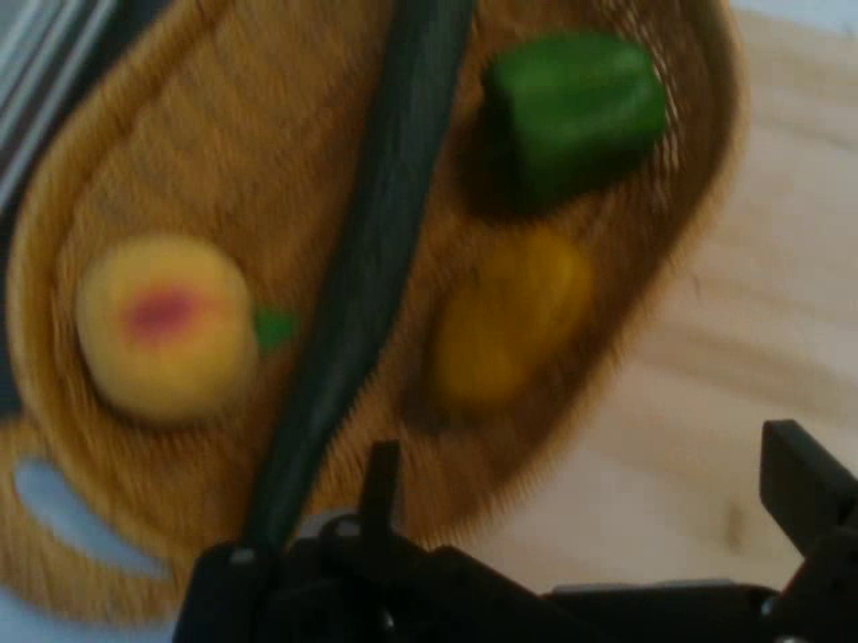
[request] how long is the yellow fruit actually, not in the image
[reply] Around 94 millimeters.
[request] Tell me the width of the yellow fruit in the real world.
[reply] Around 53 millimeters.
[request] Could you tell me how far apart the yellow fruit @ (x=511, y=315) and the peach @ (x=162, y=327) really are?
[reply] Around 150 millimeters.
[request] What depth does the camera see the peach at?
[reply] Around 351 millimeters.
[request] I want to know how far the green pepper is from the camera.
[reply] Around 368 millimeters.
